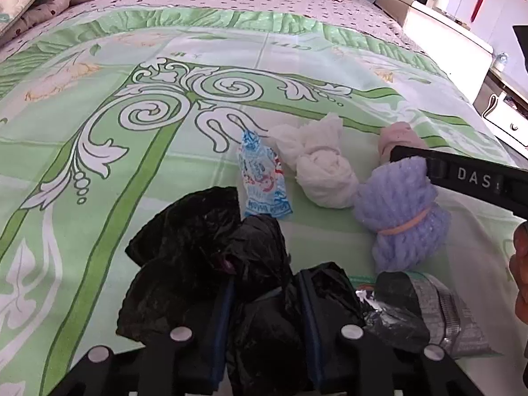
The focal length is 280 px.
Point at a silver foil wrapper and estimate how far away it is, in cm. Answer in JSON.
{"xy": [434, 312], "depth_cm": 10.0}
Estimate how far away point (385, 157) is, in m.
0.201
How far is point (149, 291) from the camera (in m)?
0.088
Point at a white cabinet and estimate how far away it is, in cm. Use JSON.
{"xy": [443, 40], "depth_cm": 76.4}
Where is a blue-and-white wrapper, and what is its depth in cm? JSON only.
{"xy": [262, 183], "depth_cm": 17.7}
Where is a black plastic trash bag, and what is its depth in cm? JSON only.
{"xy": [192, 259], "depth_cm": 9.8}
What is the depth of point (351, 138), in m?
0.239
